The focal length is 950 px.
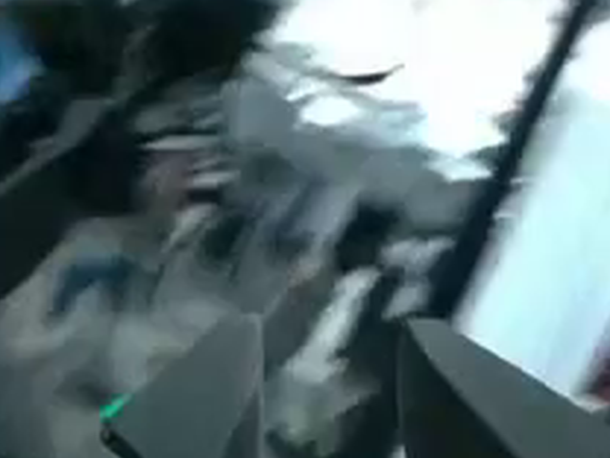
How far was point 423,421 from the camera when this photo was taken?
0.095 metres

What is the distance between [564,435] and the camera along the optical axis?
0.077 metres

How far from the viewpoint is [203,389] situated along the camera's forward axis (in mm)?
85

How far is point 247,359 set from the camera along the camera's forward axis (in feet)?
0.304
